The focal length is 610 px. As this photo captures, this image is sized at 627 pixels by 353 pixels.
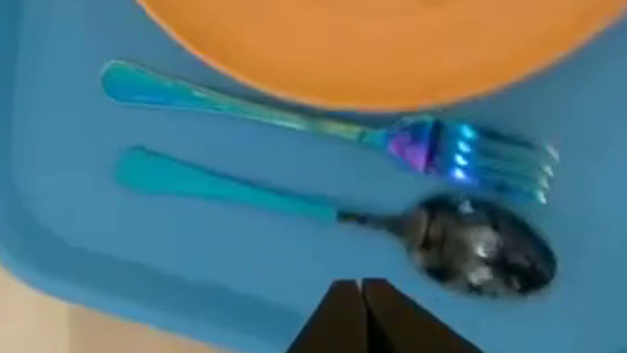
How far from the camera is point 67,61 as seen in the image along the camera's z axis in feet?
0.969

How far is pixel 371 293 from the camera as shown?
3.80 inches

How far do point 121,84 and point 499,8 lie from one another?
17.1 centimetres

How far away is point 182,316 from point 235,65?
5.08 inches

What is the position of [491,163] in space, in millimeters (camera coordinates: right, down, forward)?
(74, -5, 256)

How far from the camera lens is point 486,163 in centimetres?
25.6

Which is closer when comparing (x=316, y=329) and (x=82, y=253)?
(x=316, y=329)

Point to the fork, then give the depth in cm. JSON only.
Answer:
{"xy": [412, 146], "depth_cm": 26.0}

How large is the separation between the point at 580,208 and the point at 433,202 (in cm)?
6.0

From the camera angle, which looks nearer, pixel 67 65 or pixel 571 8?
pixel 571 8

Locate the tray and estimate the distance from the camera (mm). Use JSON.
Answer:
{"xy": [34, 229], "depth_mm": 311}

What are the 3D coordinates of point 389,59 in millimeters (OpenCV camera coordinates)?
(31, -48, 255)

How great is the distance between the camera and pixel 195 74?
28.2cm

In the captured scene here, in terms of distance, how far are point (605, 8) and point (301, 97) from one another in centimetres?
11.8

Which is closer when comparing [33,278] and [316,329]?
[316,329]

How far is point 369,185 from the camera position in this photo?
27.3cm

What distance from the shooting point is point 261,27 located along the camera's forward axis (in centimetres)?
26.5

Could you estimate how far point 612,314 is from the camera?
0.259 metres

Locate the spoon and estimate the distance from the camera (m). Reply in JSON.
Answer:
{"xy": [344, 219], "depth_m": 0.276}

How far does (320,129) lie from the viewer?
0.890ft
